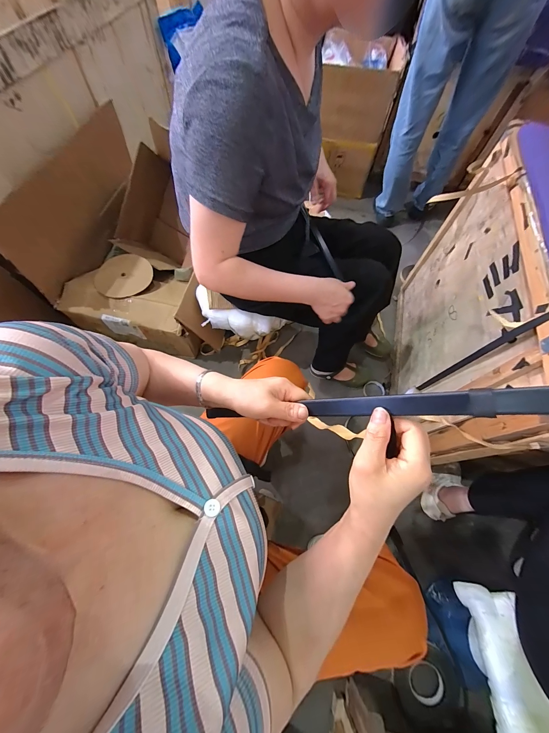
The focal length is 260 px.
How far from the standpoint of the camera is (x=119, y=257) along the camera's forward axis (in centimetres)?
93.2

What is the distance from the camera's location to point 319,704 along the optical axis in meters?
0.654

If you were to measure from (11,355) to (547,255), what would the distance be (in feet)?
2.455

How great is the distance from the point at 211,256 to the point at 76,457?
0.372m

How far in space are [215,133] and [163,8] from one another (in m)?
1.593

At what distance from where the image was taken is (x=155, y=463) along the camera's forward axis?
23.5 cm

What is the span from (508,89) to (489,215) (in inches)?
44.63

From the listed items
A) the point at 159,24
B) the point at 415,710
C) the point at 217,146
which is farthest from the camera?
the point at 159,24

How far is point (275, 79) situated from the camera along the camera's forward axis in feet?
1.116

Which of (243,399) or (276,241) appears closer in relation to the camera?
(243,399)

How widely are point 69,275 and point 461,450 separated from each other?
1293 millimetres

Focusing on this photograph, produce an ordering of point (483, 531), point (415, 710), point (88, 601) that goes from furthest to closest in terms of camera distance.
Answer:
point (483, 531) > point (415, 710) > point (88, 601)

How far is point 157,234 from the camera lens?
113.9cm

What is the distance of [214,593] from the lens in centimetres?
20.3

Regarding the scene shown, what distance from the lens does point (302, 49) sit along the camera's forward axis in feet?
1.297

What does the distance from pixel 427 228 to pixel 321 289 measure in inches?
54.37

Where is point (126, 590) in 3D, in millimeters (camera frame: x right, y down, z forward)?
(-102, 153, 177)

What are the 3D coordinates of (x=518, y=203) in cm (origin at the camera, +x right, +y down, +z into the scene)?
(53.9, -36.0, 56.9)

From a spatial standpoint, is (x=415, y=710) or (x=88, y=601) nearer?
(x=88, y=601)

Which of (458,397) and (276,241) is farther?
(276,241)

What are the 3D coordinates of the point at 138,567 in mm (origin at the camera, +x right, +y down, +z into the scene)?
(-101, 149, 191)

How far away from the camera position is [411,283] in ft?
3.787

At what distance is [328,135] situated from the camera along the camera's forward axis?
1.394 metres
